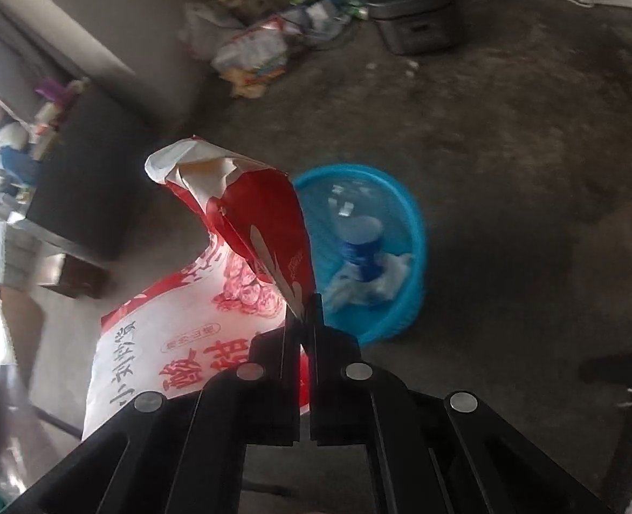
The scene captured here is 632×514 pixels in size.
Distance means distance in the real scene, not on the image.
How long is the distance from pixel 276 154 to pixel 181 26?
824 millimetres

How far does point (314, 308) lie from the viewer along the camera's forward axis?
0.394 feet

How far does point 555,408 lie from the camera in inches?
15.35

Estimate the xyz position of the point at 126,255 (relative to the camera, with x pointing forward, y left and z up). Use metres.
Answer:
(1.048, 0.672, -0.006)

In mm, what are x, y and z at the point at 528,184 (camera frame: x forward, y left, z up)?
(518, -399, 125)

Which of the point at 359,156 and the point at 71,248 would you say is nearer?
the point at 359,156

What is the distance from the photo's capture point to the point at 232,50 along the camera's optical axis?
1.027 meters

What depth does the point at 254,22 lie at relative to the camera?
1113 millimetres

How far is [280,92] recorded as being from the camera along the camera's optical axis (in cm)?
94.6

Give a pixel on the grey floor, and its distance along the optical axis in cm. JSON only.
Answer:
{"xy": [543, 141], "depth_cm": 52.0}

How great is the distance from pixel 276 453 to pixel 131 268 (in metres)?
0.776

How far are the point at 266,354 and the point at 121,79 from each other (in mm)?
1396

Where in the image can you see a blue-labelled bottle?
(362, 249)

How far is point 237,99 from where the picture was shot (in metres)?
1.051

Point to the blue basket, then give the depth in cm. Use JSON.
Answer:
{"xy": [408, 216], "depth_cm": 39.6}

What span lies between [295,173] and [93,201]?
2.528ft

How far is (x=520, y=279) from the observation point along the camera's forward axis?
0.485 metres

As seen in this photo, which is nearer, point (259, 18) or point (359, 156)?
point (359, 156)

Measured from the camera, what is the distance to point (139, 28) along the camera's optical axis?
908 mm

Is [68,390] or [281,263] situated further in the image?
[68,390]

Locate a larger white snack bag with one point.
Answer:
(171, 340)
